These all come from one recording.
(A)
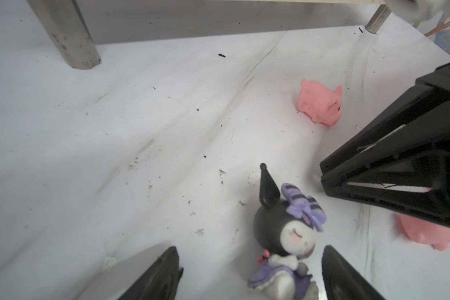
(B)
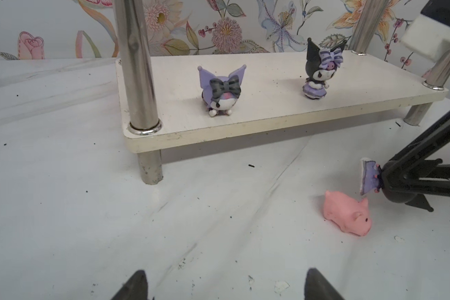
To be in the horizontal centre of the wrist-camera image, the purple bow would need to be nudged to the left.
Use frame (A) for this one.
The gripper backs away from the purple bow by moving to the left.
